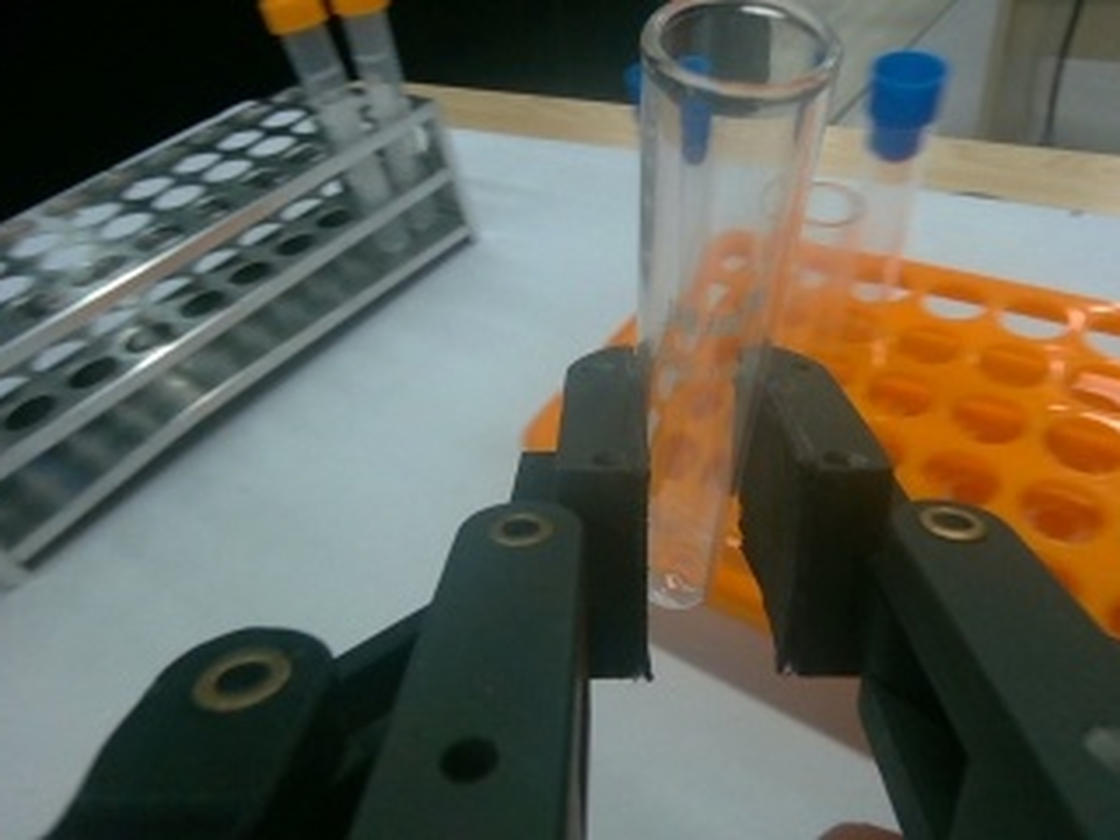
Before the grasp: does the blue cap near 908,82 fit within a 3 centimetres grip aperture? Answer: yes
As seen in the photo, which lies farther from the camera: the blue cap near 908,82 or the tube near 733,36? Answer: blue cap
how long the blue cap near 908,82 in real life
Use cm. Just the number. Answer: 2.3
